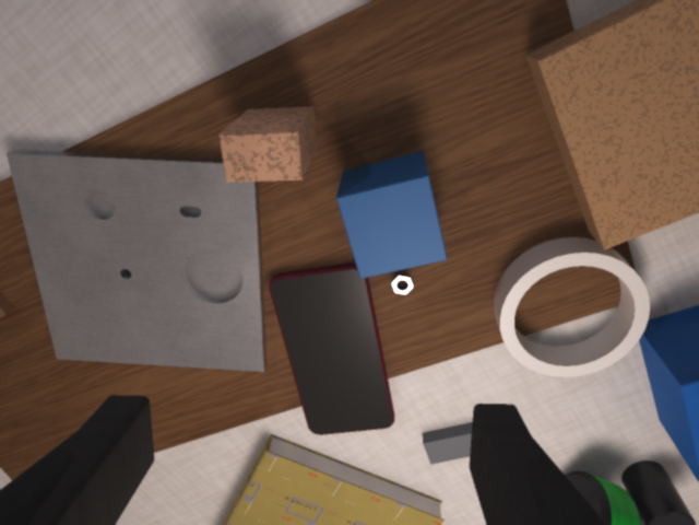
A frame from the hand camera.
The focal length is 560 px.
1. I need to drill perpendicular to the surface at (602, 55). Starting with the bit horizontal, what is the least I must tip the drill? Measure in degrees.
90
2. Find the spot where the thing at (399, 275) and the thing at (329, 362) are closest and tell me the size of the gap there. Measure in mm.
16
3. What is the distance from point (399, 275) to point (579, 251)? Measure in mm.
114
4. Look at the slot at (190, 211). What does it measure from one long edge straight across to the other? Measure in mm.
8
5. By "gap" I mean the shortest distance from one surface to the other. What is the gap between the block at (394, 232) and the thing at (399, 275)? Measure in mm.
26
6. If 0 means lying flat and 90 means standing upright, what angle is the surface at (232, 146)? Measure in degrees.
0
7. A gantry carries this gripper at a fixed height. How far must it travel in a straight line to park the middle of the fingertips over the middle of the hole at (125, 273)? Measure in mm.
185
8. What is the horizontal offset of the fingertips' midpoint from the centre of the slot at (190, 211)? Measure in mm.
119
